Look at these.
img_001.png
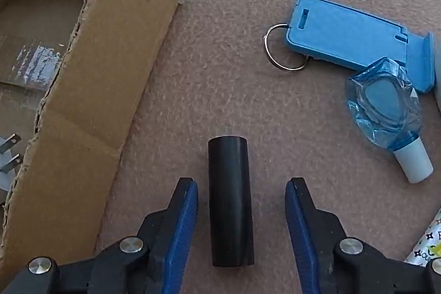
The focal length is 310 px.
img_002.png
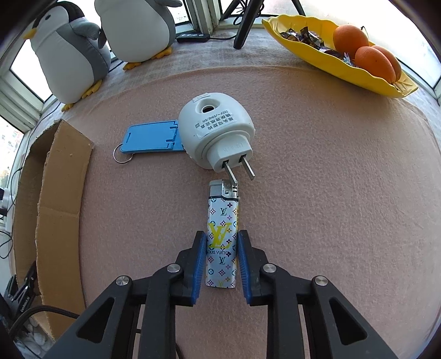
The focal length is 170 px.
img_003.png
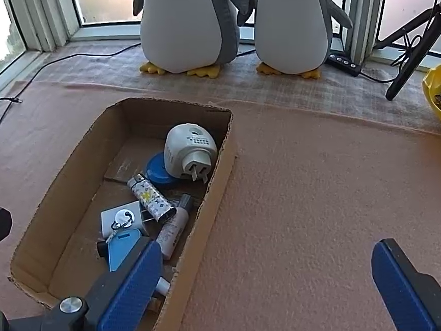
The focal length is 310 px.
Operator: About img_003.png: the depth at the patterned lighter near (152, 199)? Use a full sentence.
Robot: Seen from the camera, the patterned lighter near (152, 199) lies at a depth of 30.6 cm.
